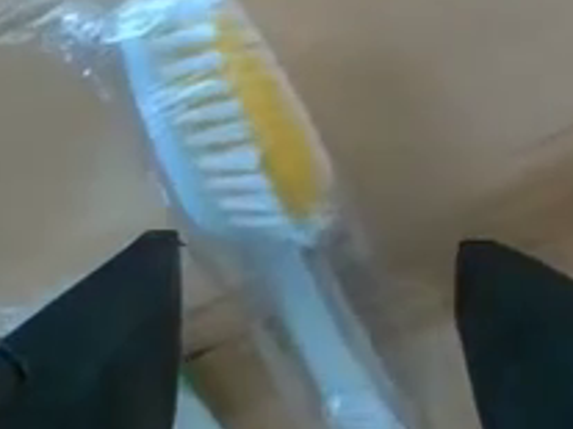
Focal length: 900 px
Input: Estimate, in the real 3D scene, the distance from point 220,386 to point 117,84. Report lengths in cm. No need to be exact. Number only.
Output: 4
Input: Estimate, in the real 3D scene, the distance from point 181,184 to point 502,314. Report lengths in cm. No need to be exact. Number only.
Output: 4
Input: Estimate, in the real 3D scene, the distance from point 222,26 to point 319,408. Report lengths in cm. No need to be exact. Number only.
Output: 5
Input: please estimate depth for point 181,184
Report lengths in cm. No need to be exact. Number only.
Output: 11
